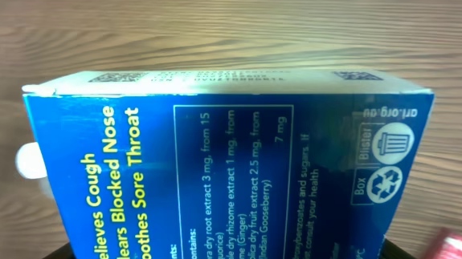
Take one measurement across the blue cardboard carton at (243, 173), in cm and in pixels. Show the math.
Physical span ≈ 8.1 cm
Edge pixels: (47, 173), (408, 173)
Apparent span = 408 - 47 = 361 px
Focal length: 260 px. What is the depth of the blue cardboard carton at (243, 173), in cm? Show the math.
Distance from the camera = focal length · physical span / apparent span = 260 · 8.1 / 361 = 5.8 cm
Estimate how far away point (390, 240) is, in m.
0.313
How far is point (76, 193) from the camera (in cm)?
5.8
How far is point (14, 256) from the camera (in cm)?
42.3
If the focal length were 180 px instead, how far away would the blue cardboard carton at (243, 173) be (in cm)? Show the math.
Distance from the camera = focal length · physical span / apparent span = 180 · 8.1 / 361 = 4.0 cm
